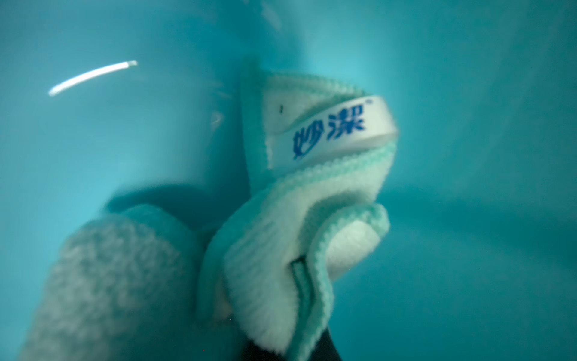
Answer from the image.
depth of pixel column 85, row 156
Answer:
6.3 centimeters.
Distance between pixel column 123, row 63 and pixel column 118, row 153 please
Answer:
2.6 centimeters.
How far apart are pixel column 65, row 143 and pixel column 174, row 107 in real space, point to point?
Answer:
3.2 centimeters.
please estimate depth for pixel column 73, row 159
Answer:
6.2 centimeters.
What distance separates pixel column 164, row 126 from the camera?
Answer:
6.8 centimeters.
